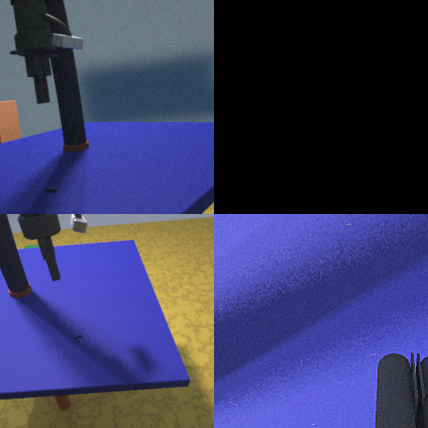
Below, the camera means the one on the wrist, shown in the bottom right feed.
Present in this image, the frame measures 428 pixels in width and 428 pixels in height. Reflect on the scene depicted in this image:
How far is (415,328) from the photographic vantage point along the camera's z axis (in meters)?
0.31

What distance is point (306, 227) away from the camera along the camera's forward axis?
0.945ft

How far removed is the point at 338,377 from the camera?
1.128 ft

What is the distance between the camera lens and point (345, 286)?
305 mm

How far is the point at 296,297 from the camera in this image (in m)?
0.32

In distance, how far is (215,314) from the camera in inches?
13.02

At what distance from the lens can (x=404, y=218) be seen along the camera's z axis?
27.4 centimetres
